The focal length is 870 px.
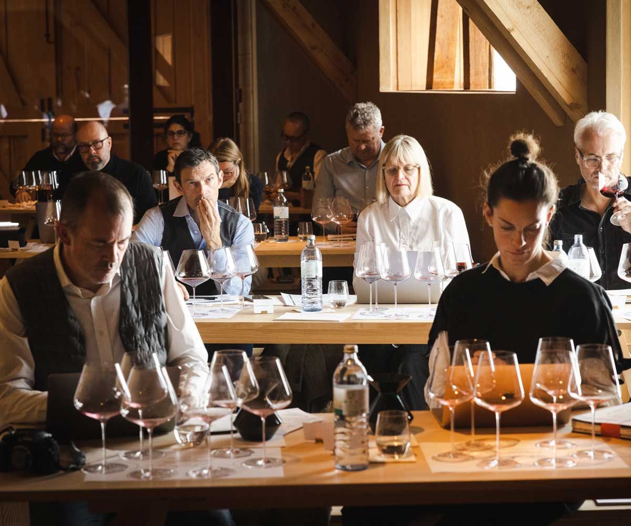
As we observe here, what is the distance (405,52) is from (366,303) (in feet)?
8.55

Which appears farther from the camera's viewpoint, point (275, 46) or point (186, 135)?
point (275, 46)

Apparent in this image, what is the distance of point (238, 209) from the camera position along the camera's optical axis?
5543 millimetres

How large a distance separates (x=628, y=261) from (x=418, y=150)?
1322 millimetres

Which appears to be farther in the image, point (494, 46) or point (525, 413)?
point (494, 46)

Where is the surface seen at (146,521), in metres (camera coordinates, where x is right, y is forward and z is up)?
(-0.31, 1.61, -0.48)

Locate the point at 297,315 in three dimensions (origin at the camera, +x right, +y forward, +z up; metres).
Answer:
(-0.07, 3.24, -0.20)

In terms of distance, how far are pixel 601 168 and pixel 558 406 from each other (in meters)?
2.21

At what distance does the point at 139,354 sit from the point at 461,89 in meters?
4.70

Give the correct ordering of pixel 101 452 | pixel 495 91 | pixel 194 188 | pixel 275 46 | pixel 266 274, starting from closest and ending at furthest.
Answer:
pixel 101 452
pixel 194 188
pixel 495 91
pixel 266 274
pixel 275 46

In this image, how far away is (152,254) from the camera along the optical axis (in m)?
2.40

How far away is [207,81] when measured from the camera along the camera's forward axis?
1022 cm

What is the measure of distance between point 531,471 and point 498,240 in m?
0.83

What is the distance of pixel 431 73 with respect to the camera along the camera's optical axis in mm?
5930

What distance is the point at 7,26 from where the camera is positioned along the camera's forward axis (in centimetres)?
1046

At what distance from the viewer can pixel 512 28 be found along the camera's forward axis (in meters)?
4.34

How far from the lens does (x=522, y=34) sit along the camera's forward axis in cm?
434

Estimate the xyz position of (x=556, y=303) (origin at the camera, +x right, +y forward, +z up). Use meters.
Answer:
(0.61, 2.22, -0.10)

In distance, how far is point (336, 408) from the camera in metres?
1.69

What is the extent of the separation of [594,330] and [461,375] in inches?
24.0

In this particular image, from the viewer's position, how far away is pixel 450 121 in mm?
6262

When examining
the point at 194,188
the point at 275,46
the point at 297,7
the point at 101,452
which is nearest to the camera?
the point at 101,452

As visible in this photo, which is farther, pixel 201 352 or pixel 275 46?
pixel 275 46
